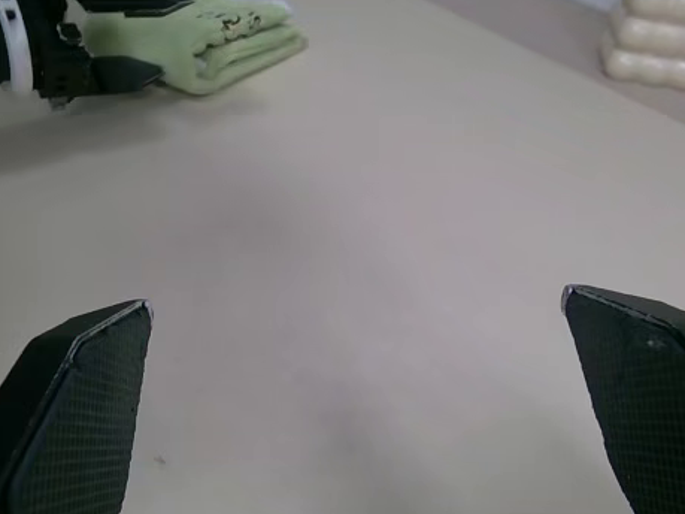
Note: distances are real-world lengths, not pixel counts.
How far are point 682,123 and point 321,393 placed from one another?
1.404ft

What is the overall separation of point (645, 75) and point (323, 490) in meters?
0.519

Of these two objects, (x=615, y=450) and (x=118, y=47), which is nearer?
(x=615, y=450)

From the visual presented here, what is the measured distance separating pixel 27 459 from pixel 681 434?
0.075m

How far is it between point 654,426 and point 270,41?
0.485 metres

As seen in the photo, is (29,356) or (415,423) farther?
(415,423)

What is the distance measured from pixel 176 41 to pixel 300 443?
1.046 ft

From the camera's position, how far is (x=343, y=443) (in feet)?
0.762

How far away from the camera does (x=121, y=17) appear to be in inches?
15.94

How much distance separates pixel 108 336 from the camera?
0.078 m

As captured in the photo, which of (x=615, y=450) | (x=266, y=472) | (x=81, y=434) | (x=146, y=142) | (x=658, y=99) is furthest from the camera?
(x=658, y=99)

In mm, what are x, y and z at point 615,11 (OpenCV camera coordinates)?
(250, -225, 564)

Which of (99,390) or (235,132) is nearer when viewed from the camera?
(99,390)

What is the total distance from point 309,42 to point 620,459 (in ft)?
1.834

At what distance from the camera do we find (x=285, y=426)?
237 mm

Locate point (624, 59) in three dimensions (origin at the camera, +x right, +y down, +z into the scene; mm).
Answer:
(258, -181, 563)

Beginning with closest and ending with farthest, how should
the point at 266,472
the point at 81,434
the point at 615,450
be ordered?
the point at 81,434 → the point at 615,450 → the point at 266,472

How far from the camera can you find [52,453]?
0.061m

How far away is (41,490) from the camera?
0.058 meters

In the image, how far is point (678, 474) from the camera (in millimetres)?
73

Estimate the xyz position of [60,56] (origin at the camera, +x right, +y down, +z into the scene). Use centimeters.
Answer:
(-16.8, -12.0, 34.3)

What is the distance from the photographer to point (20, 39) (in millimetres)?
328

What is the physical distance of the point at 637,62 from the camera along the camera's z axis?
56.2 cm
